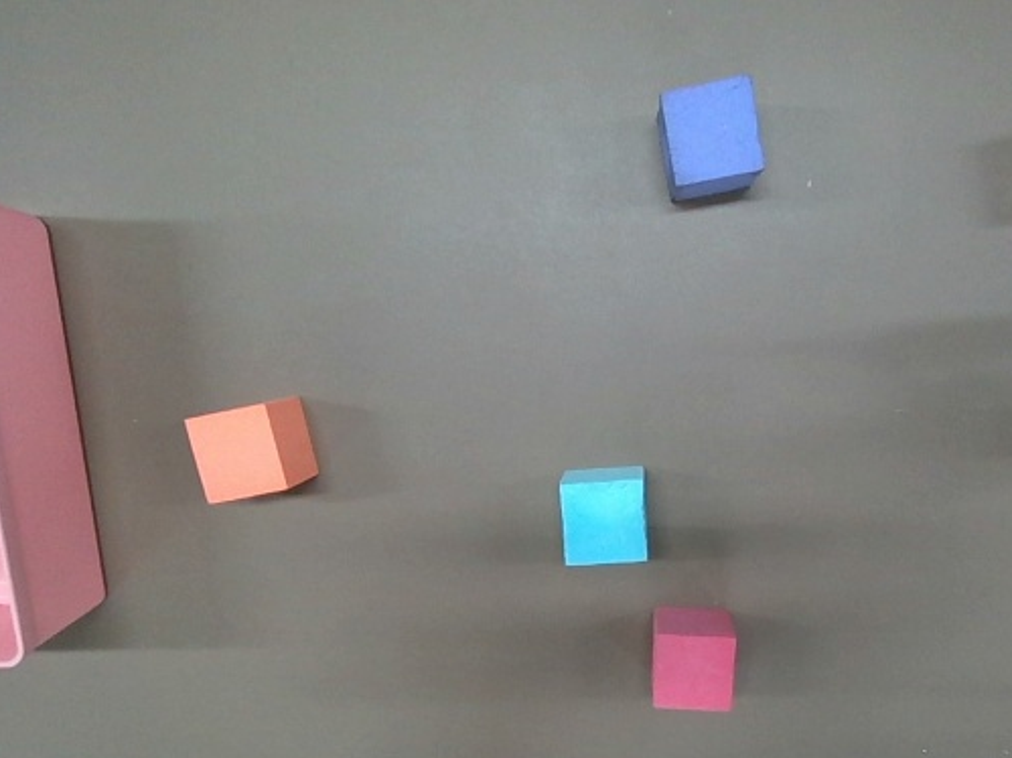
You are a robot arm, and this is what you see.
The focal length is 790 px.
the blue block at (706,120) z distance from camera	20 inches
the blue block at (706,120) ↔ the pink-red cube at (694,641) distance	14 inches
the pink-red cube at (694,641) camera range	22 inches
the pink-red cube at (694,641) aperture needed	2 inches
